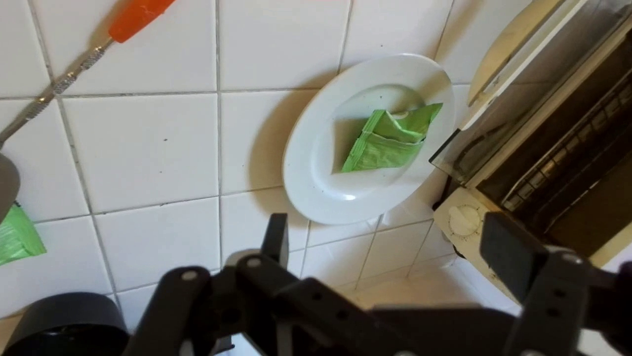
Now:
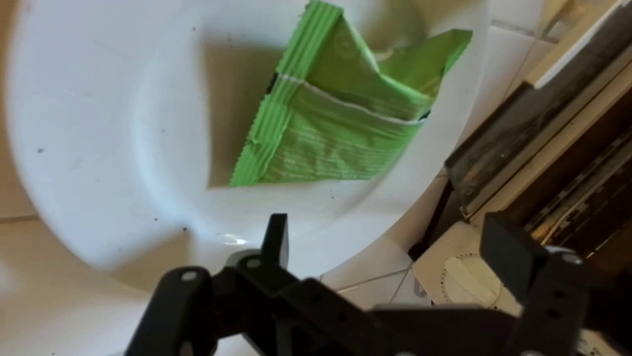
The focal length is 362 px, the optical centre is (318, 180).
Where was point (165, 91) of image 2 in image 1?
[322, 139]
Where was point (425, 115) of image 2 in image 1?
[423, 140]
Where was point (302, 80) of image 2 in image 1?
[371, 132]
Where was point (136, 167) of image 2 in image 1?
[310, 167]
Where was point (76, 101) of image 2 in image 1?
[299, 147]
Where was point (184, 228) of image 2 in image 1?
[322, 191]
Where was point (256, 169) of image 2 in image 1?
[351, 165]
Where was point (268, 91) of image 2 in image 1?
[358, 137]
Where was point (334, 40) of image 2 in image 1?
[383, 119]
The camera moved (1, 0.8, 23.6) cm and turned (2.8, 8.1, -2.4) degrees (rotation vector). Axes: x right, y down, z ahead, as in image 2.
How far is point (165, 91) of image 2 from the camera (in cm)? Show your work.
In image 1: (322, 139)
Lens distortion: small
Without the rotation = (322, 139) rotated by (-2.8, -8.1, 2.4) degrees = (272, 156)
Disparity in x = 272 - 165 = 107 px
Pixels from centre = 272 - 318 = -46 px
Depth = (focal length · move right - pixels from centre · move ahead) / disparity = (362 · 1 - (-46) · 23.6) / 107 = (362 - (-1085.6)) / 107 = 1447.6 / 107 = 13.5 cm
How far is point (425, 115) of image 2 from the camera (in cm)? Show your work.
In image 1: (423, 140)
Lens distortion: small
Without the rotation = (423, 140) rotated by (-2.8, -8.1, 2.4) degrees = (370, 162)
Disparity in x = 370 - 425 = -55 px
Pixels from centre = 370 - 318 = 52 px
Depth = (focal length · move right - pixels from centre · move ahead) / disparity = (362 · 1 - 52 · 23.6) / (-55) = (362 - 1227.2) / (-55) = -865.2 / (-55) = 15.7 cm
